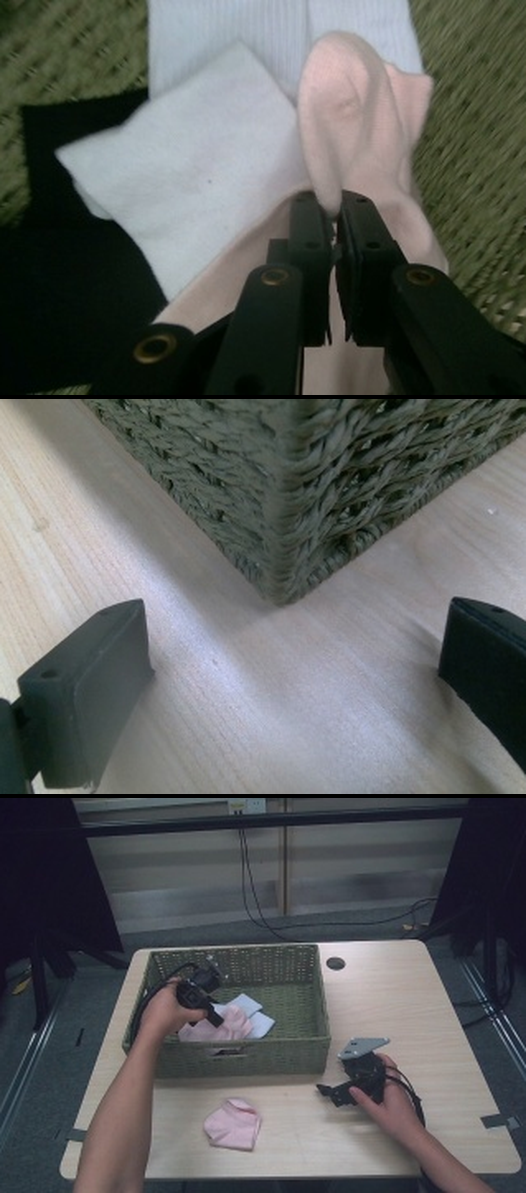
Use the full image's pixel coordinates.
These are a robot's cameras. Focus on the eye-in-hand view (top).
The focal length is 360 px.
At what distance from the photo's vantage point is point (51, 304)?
0.473 ft

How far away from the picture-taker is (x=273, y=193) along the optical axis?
0.434 ft

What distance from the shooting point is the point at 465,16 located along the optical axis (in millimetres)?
169

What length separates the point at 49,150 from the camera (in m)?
0.153

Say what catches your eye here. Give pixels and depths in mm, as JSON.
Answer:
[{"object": "pink sock", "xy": [357, 123], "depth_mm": 120}, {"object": "white cloth", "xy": [193, 173], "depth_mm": 138}]

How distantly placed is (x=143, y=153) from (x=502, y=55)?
0.176m

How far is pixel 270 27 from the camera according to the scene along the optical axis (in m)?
0.153

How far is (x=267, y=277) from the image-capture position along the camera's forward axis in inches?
2.88

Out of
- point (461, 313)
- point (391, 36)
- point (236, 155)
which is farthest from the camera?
point (391, 36)

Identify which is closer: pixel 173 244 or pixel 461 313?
pixel 461 313

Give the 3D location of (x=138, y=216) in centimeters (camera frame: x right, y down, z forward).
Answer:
(-4.7, 0.7, 14.0)

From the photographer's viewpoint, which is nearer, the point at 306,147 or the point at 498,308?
the point at 306,147

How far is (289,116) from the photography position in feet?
0.430

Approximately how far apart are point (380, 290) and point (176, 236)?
8.6 cm

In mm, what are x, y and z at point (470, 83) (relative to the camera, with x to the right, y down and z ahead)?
(103, -57, 168)

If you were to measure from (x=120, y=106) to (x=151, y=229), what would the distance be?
5.9 cm

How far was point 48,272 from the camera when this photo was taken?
0.141m
